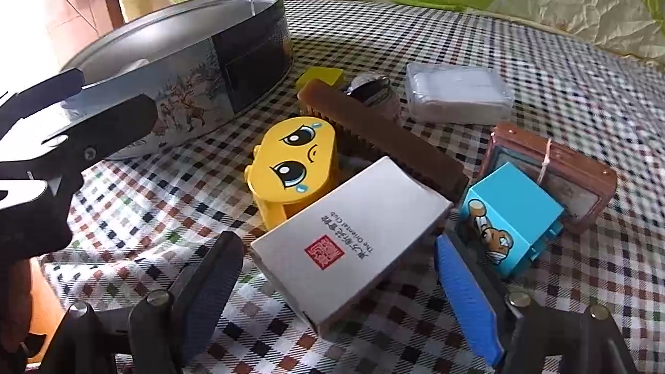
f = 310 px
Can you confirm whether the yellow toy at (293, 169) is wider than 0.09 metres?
no
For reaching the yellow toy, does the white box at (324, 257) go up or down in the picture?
up
